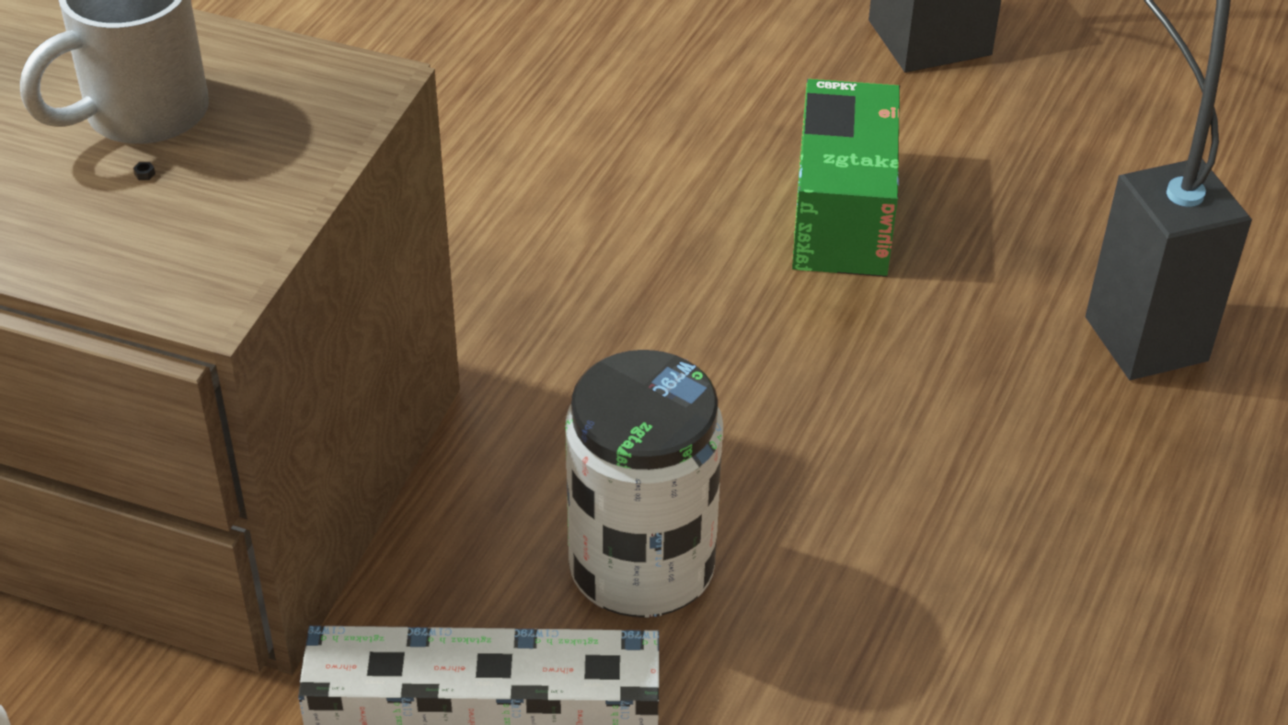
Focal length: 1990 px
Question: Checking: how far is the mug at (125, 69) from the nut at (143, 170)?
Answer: ~54mm

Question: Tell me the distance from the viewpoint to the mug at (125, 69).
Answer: I'd say 1027mm.

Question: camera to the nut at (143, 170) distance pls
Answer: 1046mm.

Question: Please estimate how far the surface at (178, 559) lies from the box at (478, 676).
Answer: 175mm or so.

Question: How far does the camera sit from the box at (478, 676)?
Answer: Depth: 1093mm.

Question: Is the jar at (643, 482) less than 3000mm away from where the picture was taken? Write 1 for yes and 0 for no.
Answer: 1

